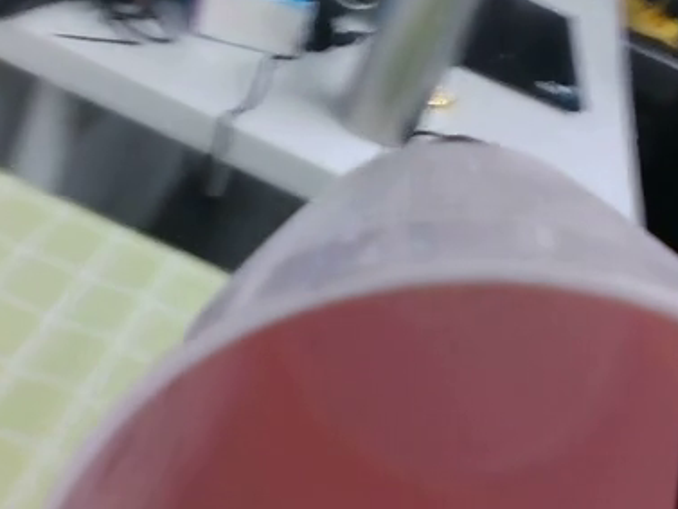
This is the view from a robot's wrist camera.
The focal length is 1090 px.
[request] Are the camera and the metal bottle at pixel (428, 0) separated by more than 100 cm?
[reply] No
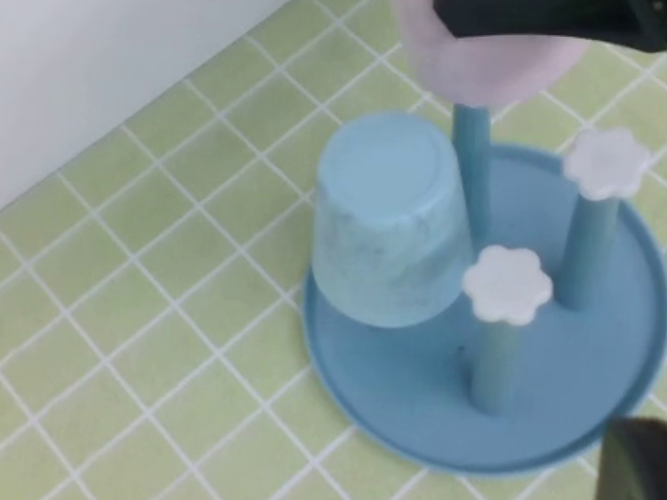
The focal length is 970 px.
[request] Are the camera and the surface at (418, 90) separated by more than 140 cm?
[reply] No
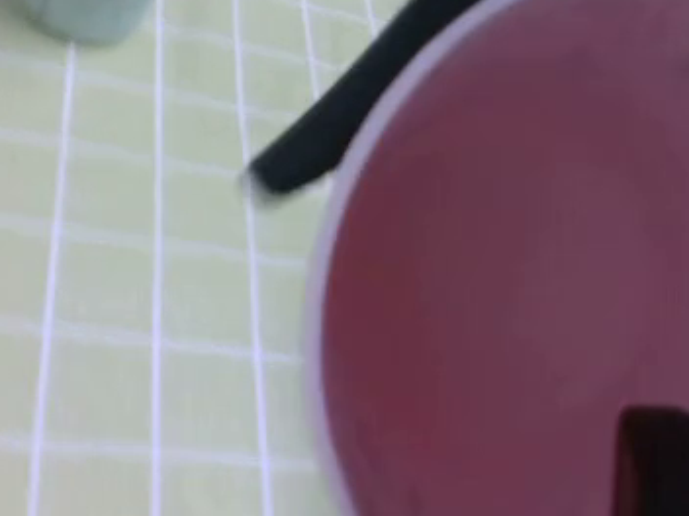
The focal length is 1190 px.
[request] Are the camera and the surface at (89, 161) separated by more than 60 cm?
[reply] No
